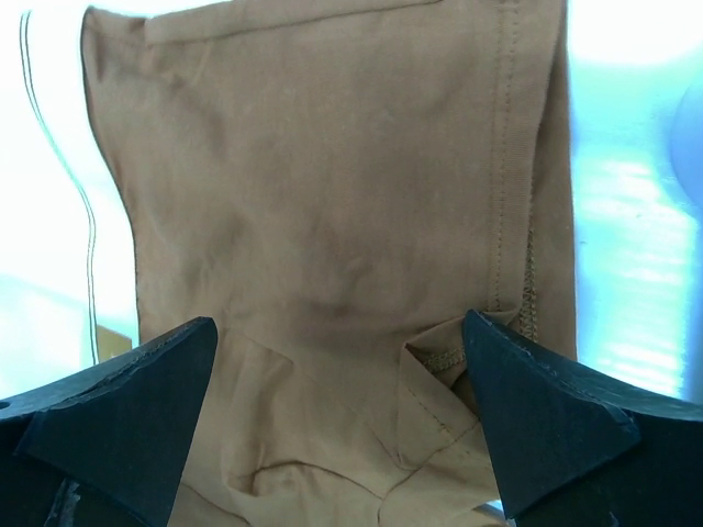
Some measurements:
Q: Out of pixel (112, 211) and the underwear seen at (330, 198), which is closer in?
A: The underwear seen at (330, 198).
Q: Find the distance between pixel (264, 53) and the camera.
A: 15.7 cm.
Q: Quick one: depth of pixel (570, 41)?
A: 12.4 cm.
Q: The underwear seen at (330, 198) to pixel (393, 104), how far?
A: 4.0 cm.
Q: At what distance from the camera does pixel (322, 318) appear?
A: 17.2 cm.
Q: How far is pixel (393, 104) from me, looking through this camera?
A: 14.5 cm.
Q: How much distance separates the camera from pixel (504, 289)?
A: 14.5 cm.
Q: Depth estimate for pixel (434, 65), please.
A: 13.8 cm.
